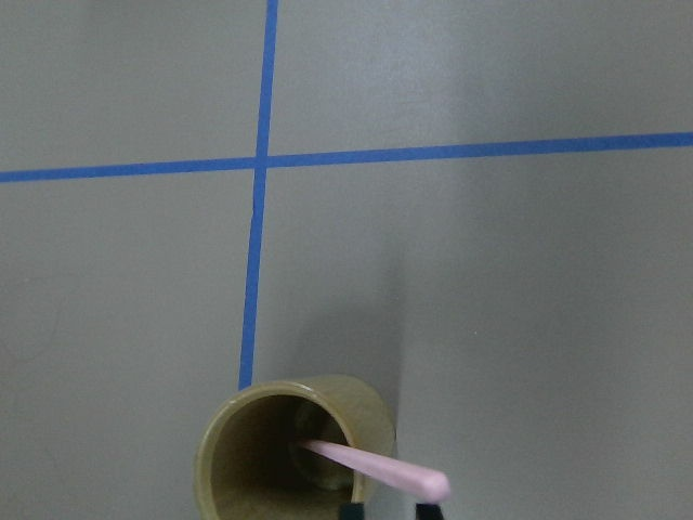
<question>So how far away from us is the spot at pixel (87, 70) in this picture? No need to be exact. Write numbers in words.</question>
<answer>Forty-six centimetres</answer>
<question>Does the spot at pixel (63, 423) lie beyond 54 centimetres of the camera? True or false?</question>
<answer>False</answer>
<question>Ranking the spot at pixel (624, 246) and the spot at pixel (7, 261) by distance from the camera, which comes out farther?</question>
<answer>The spot at pixel (7, 261)</answer>
